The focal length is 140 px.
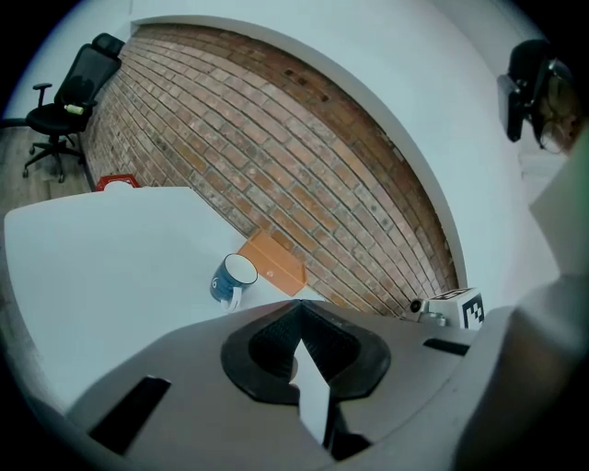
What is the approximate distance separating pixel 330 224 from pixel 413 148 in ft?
1.34

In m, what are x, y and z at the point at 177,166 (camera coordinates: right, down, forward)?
(-0.513, -0.290, 0.456)

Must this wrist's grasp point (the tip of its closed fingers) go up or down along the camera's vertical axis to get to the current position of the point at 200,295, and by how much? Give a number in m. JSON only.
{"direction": "down", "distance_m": 0.069}

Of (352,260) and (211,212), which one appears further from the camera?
(352,260)

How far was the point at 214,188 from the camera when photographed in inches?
19.17

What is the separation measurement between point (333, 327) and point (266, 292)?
35.9cm

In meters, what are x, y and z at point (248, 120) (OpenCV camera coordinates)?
(-0.180, -0.428, 0.419)

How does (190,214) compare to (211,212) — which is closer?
(190,214)

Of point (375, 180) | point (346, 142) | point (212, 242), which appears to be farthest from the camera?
point (375, 180)

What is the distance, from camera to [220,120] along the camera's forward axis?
41.4 cm

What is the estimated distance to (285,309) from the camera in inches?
3.49

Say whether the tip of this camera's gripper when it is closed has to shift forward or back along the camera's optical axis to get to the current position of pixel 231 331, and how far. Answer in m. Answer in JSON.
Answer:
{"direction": "back", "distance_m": 0.050}

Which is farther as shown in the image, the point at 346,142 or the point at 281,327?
the point at 346,142

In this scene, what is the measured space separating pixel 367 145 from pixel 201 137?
65.9cm

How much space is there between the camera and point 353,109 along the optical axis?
1.330 ft

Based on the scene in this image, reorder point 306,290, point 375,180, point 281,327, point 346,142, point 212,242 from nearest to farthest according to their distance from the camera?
point 281,327, point 212,242, point 346,142, point 375,180, point 306,290

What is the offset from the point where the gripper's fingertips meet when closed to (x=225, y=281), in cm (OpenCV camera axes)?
(-13.5, 3.2, 11.9)

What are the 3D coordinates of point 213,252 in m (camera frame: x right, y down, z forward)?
(-0.229, 0.051, 0.348)

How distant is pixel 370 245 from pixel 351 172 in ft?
1.02

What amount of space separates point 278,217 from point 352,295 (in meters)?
0.52

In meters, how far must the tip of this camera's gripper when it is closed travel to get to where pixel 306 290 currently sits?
0.50

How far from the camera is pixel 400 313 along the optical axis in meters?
0.68

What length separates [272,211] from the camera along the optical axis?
0.52 meters

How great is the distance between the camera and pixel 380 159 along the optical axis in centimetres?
46.0

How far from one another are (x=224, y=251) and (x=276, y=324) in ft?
1.22

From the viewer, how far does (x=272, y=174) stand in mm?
479

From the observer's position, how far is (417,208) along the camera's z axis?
511 millimetres
